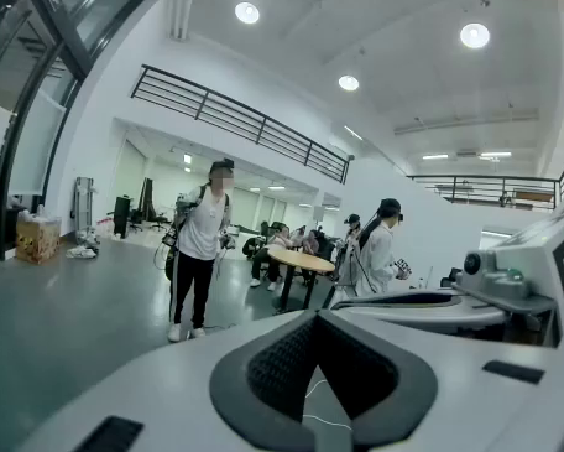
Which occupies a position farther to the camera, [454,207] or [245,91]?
[245,91]

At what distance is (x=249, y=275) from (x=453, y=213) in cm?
469.3

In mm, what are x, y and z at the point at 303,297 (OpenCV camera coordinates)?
(364, 1293, 3223)

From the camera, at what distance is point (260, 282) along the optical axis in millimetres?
3466

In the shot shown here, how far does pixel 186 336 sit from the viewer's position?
1507mm

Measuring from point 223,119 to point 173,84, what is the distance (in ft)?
4.320

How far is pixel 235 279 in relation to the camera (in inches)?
133.99

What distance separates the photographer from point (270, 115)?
4485 millimetres

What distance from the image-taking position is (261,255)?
3407 mm

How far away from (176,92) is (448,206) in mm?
6497

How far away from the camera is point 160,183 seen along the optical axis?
7291 mm

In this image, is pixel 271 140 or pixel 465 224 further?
pixel 271 140

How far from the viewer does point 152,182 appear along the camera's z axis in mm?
7078

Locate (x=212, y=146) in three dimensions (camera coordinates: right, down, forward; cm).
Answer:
(-156.0, -170.6, 387.8)

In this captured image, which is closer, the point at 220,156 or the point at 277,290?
the point at 277,290

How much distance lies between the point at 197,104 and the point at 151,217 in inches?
201.45

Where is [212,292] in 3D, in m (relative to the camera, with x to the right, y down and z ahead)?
(-1.017, 0.949, 2.595)

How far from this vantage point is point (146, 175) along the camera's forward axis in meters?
6.787

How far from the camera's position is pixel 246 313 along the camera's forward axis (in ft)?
7.392

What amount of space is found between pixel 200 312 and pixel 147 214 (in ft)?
22.388

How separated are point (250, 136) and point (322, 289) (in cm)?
399.8
